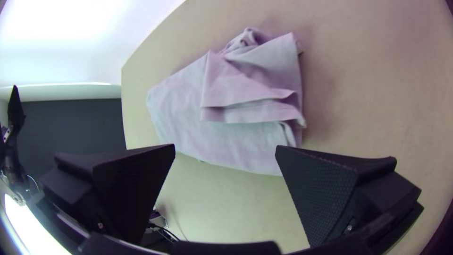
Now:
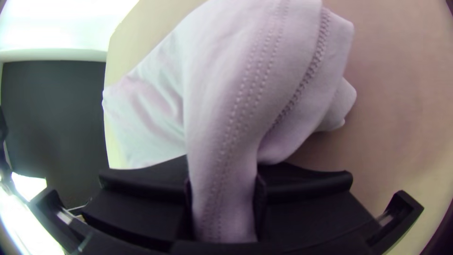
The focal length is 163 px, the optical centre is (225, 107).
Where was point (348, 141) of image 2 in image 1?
[310, 58]
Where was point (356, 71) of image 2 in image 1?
[303, 30]
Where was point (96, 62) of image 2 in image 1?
[103, 99]
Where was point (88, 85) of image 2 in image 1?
[99, 121]
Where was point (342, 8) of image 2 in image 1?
[291, 7]
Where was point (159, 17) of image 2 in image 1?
[186, 36]
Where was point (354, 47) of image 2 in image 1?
[299, 21]
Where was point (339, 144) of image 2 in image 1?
[307, 61]
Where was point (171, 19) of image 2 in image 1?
[199, 34]
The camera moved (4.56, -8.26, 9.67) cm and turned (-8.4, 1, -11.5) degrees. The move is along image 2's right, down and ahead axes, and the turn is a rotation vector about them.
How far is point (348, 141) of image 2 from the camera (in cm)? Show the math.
In image 1: (310, 58)
Lens distortion: too large to triangulate
Depth by eye ≈ 6.9 cm
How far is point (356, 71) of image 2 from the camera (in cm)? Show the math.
In image 1: (303, 30)
Lens distortion: too large to triangulate
Depth by eye ≈ 6.5 cm
